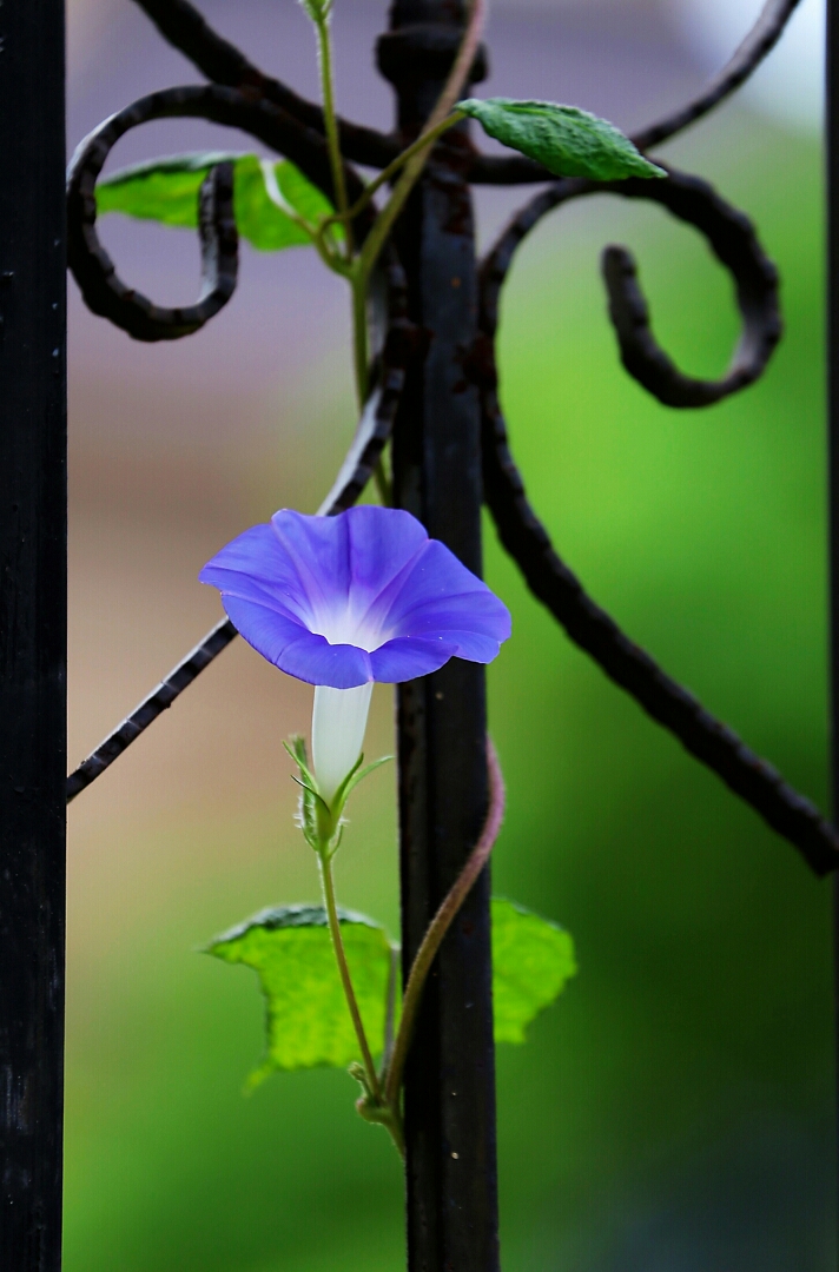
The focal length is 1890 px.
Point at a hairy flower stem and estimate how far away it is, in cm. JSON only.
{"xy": [443, 926], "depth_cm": 39.1}
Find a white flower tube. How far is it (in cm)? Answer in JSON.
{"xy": [337, 733], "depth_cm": 38.5}
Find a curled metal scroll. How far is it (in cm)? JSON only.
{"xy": [335, 503], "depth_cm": 40.1}
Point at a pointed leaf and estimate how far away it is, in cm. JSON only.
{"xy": [250, 194], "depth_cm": 47.3}
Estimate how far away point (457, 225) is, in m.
0.423
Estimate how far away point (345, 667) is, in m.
0.351
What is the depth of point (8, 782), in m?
0.352
